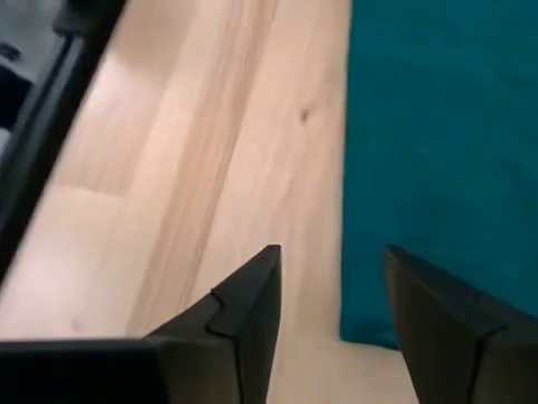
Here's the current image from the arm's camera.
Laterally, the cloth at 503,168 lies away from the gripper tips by 0.07 metres to the right.
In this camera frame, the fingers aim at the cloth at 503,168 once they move up.
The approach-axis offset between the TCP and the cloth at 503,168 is 0.05 metres.
